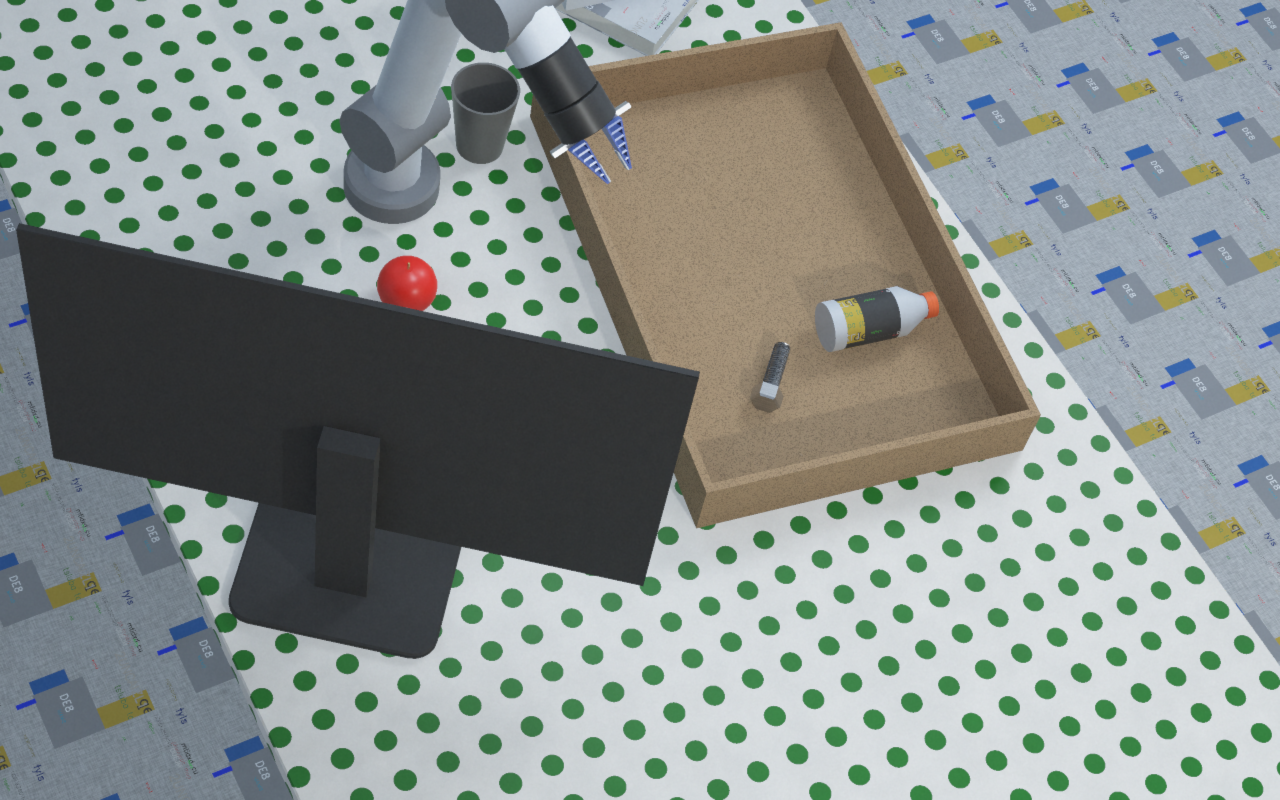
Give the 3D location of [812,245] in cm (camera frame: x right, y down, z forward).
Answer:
(20.6, -18.4, 268.5)

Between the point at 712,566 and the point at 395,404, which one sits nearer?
the point at 395,404

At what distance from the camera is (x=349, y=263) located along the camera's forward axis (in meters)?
2.587

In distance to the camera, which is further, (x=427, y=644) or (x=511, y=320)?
(x=511, y=320)

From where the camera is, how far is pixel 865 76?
274.9 centimetres

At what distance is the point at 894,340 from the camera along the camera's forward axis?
8.604 ft

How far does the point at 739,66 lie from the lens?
9.134ft

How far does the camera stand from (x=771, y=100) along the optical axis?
9.202 feet

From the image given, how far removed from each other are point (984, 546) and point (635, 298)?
0.474m

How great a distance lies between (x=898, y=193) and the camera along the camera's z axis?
8.912 ft

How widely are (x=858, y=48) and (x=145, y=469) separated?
2.025 m

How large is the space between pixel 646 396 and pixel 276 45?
0.977 m

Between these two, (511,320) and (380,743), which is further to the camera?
(511,320)

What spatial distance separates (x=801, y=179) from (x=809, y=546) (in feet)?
1.686

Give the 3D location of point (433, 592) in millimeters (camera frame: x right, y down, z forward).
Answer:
(-216, 201, 2354)

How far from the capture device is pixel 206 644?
315.3 centimetres

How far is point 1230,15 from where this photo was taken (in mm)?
4113
